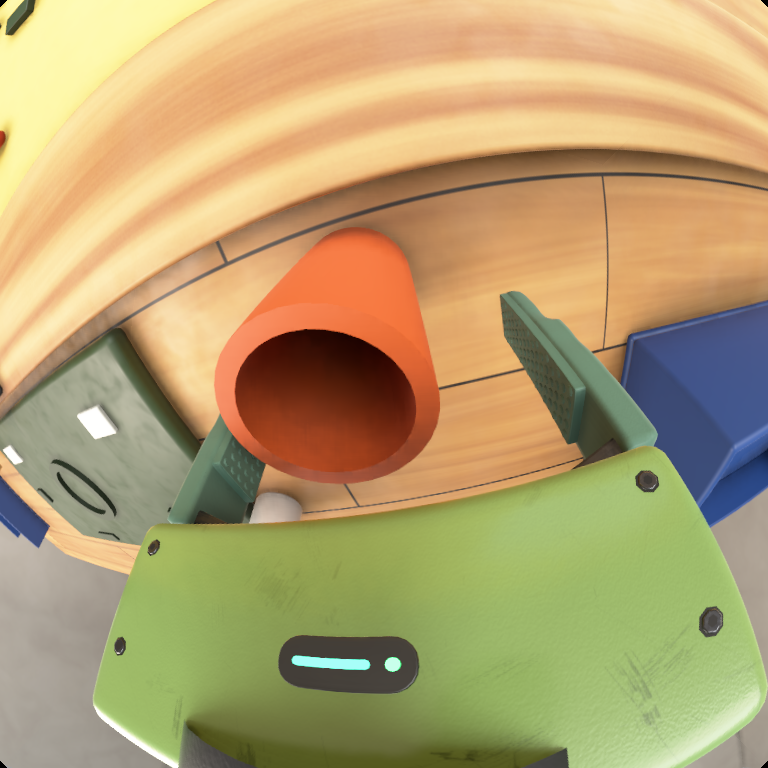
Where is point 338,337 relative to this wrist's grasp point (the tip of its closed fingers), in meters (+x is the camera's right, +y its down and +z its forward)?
(-0.025, -0.005, 0.019)

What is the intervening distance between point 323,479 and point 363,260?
7.1cm

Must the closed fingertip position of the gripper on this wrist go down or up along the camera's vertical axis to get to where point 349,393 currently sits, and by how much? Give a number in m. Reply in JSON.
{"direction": "down", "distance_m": 0.022}

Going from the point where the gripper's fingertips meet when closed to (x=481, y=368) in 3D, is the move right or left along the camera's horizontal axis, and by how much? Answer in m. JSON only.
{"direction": "right", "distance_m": 0.061}

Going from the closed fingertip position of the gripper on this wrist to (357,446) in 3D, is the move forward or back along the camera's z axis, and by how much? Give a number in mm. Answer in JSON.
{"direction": "back", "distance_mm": 42}

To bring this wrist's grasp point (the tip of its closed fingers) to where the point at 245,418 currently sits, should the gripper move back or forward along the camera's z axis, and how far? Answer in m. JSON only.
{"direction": "back", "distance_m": 0.059}

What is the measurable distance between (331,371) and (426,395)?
0.070 meters

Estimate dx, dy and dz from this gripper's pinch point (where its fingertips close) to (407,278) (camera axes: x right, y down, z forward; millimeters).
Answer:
(7, -22, -26)

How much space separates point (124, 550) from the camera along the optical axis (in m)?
0.470

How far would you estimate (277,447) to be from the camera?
0.095 meters

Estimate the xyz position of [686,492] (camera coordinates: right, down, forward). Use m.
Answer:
(0.046, 0.017, 0.032)

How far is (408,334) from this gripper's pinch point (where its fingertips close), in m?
0.074

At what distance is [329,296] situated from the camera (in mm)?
68

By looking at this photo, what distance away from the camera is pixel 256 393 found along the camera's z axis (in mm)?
95

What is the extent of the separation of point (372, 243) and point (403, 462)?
0.088 metres

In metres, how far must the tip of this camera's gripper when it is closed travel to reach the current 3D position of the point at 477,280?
0.069

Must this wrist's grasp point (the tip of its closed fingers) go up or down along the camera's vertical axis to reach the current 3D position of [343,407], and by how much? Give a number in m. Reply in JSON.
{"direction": "down", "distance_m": 0.027}

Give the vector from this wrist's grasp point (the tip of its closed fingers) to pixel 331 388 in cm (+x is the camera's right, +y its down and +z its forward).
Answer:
(-2.3, 2.0, -1.5)

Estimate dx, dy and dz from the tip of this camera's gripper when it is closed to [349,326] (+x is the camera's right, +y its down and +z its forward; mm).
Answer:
(-9, 6, -77)

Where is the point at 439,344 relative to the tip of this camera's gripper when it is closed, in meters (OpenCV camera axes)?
(0.032, -0.005, 0.050)
